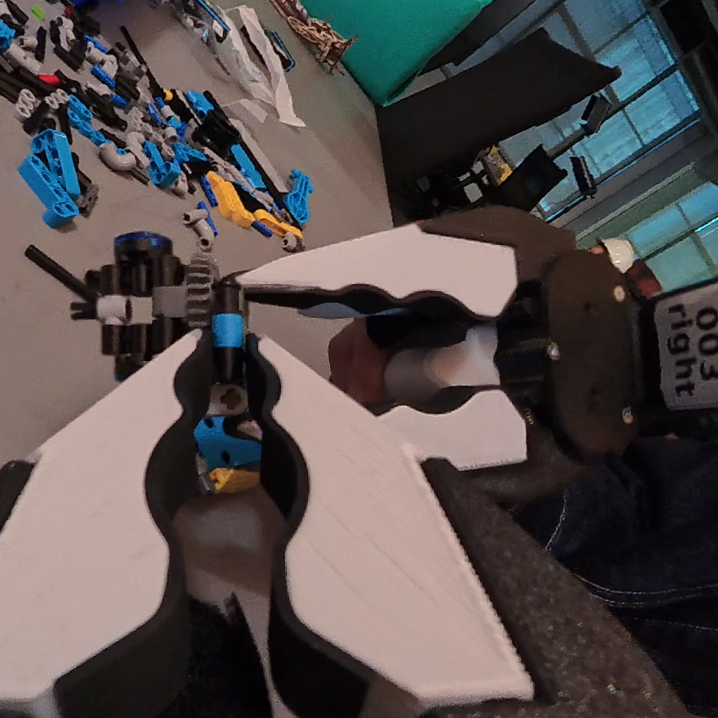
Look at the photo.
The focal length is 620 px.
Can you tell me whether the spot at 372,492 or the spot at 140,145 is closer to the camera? the spot at 372,492
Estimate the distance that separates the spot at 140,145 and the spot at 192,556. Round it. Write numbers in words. twenty-four centimetres
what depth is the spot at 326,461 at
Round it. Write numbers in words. nine centimetres
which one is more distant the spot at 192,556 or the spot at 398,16 the spot at 398,16
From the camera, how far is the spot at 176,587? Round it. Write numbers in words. seven centimetres
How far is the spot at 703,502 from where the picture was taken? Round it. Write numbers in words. forty centimetres
